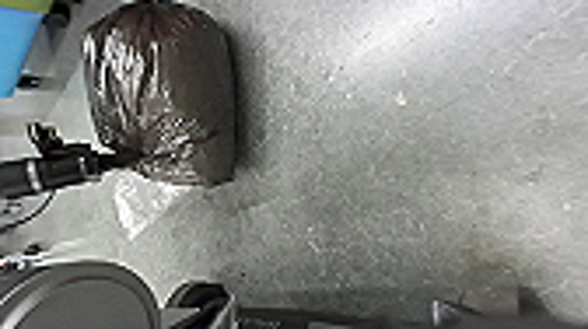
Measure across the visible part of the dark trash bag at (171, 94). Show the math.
True size: about 23.2 cm
Endpoints: (89, 94), (232, 94)
Size in the image = 232 - 89 = 143 px
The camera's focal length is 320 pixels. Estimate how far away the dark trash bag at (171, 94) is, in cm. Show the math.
Distance from the camera = focal length * true size / size in the image = 320 * 23.2 / 143 = 51.9 cm
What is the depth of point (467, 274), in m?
0.41
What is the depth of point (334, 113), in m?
0.51
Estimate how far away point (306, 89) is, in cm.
53.0
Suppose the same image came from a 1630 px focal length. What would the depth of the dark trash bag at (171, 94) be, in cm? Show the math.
Distance from the camera = focal length * true size / size in the image = 1630 * 23.2 / 143 = 264.4 cm
